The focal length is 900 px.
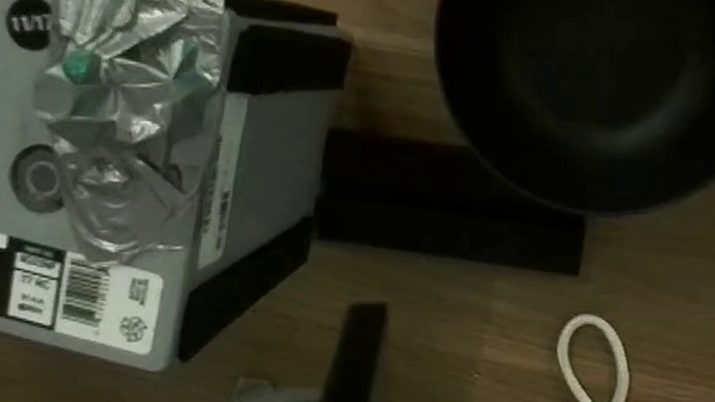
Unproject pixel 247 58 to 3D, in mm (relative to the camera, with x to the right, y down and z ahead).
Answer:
(-40, -54, 344)

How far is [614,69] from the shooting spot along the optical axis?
0.48 m

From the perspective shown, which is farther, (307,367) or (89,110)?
(307,367)

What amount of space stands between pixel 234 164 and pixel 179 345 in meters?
0.07

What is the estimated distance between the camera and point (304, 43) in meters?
0.42

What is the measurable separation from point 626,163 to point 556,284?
0.09 m

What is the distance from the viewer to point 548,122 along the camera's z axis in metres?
0.49

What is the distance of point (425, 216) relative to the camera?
1.736 ft

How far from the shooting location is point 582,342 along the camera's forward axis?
1.721 feet

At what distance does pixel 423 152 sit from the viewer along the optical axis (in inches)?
20.63

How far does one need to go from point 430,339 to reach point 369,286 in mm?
49

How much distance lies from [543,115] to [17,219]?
272 mm

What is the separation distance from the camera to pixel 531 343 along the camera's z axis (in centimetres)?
53.2

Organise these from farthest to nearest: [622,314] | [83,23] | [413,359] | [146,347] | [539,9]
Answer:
1. [413,359]
2. [622,314]
3. [539,9]
4. [146,347]
5. [83,23]

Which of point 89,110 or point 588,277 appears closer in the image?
point 89,110

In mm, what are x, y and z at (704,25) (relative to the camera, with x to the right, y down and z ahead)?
(183, -93, 456)

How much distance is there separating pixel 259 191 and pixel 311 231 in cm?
13.5

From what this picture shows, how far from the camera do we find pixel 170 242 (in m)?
0.34

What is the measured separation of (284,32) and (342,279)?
20.7cm

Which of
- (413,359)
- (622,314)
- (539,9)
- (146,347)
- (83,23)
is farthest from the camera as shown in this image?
(413,359)

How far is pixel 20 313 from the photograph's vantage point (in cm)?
36.2

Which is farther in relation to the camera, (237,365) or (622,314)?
(237,365)

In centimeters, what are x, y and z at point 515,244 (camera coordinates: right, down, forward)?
(9.3, 2.6, 51.8)
